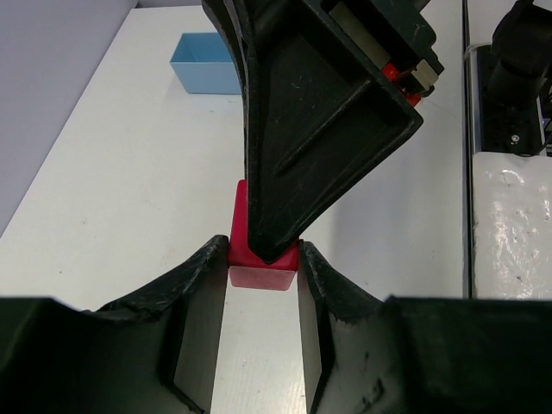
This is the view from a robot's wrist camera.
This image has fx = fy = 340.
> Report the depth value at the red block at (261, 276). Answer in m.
0.153
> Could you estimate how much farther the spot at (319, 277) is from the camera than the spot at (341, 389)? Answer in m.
0.038
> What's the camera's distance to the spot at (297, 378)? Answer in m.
0.384
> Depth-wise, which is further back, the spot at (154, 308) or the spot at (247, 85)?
spot at (247, 85)
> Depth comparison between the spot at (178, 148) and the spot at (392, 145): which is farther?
spot at (178, 148)
